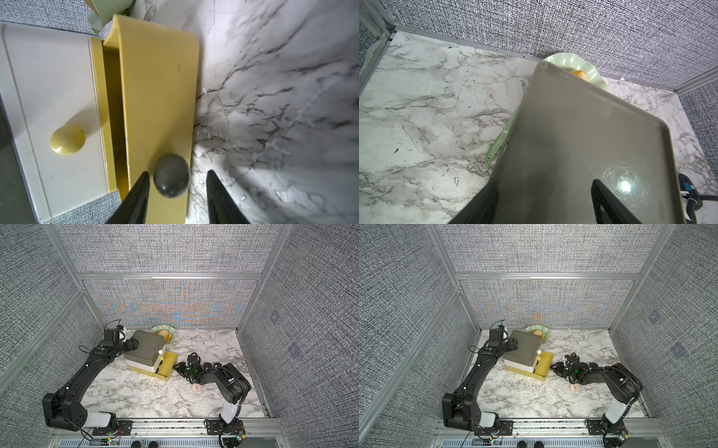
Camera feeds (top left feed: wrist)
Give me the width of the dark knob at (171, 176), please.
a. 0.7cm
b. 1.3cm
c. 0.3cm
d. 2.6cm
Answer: d
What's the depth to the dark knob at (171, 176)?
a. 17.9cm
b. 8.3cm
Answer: b
